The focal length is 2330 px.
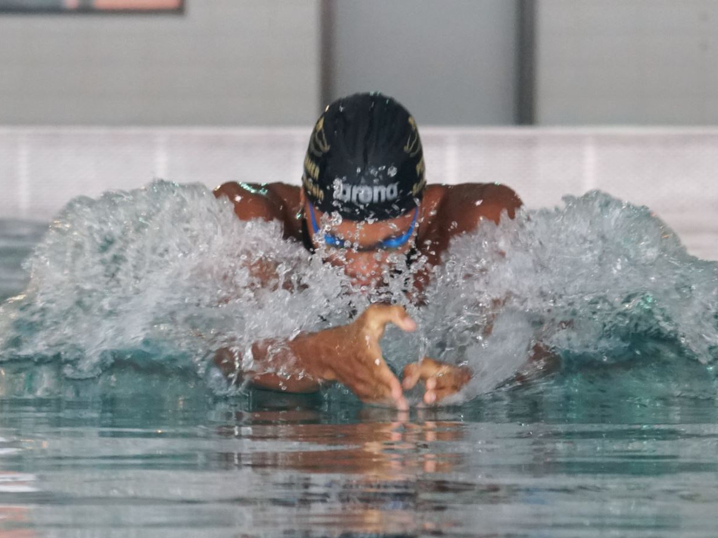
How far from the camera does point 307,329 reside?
5.44m

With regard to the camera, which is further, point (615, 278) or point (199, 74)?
point (199, 74)

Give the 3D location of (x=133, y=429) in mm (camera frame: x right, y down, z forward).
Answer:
(-407, 290, 4213)

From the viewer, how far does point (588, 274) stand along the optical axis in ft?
19.9

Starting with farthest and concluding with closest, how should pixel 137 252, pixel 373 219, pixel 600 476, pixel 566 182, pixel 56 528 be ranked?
pixel 566 182 → pixel 137 252 → pixel 373 219 → pixel 600 476 → pixel 56 528

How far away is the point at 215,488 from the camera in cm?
325

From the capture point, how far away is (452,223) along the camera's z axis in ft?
20.1

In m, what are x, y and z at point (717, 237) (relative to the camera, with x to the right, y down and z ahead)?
(2.13, -0.19, 13.81)

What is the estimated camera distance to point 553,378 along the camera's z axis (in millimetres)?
5326

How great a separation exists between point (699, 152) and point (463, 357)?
13.7m

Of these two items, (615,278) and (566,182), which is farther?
(566,182)

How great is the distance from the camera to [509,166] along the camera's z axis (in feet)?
61.2

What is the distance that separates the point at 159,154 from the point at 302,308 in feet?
43.2

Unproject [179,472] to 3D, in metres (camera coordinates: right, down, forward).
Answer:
(-0.27, 0.30, 3.46)

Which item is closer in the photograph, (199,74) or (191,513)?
(191,513)

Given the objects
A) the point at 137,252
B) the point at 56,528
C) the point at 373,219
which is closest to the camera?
the point at 56,528

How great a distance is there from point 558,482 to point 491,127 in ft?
57.3

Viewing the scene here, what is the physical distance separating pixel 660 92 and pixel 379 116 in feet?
50.7

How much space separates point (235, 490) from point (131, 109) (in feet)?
58.4

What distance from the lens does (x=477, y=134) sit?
18559 millimetres

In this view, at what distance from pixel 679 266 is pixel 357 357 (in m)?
1.83

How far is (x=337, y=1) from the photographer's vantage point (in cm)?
2111

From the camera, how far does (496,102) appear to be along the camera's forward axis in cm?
2156
